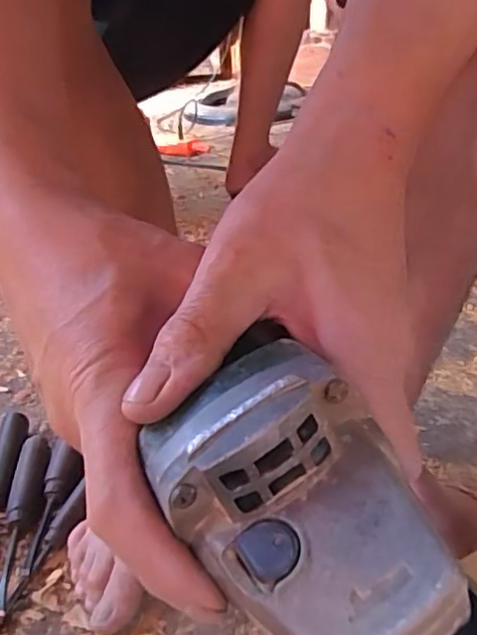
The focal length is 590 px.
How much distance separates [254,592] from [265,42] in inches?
41.36

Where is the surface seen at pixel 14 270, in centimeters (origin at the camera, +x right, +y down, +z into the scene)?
(-8.6, -1.8, 22.7)

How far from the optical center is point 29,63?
0.246 m

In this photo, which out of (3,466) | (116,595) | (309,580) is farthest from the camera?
(3,466)

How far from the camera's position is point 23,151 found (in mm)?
229

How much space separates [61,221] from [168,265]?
0.044 metres

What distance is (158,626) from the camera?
1.395ft

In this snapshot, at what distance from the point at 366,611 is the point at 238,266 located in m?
0.113

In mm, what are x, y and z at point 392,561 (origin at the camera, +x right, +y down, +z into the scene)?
(40, 64, 152)

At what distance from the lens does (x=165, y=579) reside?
16.4cm

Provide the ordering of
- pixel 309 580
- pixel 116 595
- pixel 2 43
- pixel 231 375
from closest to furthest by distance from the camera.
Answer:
pixel 309 580, pixel 231 375, pixel 2 43, pixel 116 595

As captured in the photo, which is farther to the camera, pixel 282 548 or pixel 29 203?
pixel 29 203

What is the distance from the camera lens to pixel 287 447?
16.7 cm

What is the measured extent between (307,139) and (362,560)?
15.0 centimetres

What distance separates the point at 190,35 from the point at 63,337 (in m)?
0.918

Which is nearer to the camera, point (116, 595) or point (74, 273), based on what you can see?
point (74, 273)

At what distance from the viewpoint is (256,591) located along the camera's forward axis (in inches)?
6.24

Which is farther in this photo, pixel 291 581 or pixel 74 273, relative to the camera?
pixel 74 273

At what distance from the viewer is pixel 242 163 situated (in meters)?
1.162

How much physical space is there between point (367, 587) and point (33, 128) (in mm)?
201

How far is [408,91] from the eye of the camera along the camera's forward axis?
9.02 inches

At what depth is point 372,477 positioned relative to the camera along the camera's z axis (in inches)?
6.62

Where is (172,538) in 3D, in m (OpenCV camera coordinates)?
(-0.019, 0.065, 0.168)
